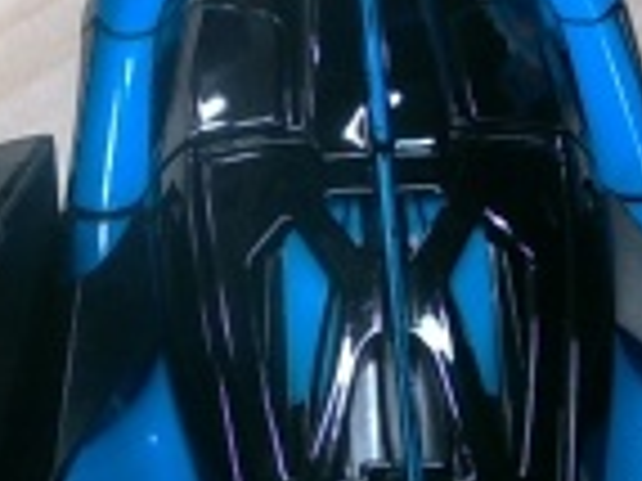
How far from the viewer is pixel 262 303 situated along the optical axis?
7.8cm

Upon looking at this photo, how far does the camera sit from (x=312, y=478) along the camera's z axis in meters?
0.074

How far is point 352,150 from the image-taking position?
81 millimetres

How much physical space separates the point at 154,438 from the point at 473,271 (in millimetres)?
28

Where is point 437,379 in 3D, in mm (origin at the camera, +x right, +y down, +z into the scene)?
(9, 10, 76)

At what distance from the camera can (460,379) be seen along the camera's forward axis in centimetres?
7.6

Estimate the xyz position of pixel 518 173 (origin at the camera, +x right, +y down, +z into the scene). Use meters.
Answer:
(0.017, -0.006, 0.083)

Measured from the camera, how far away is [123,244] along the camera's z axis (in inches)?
3.41

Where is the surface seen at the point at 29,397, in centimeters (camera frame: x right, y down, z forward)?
(-2.4, 1.3, 8.2)

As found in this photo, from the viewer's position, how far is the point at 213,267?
8.0cm

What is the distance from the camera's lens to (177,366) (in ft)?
0.259

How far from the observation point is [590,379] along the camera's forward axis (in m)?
0.079

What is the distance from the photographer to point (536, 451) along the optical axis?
7.6 cm
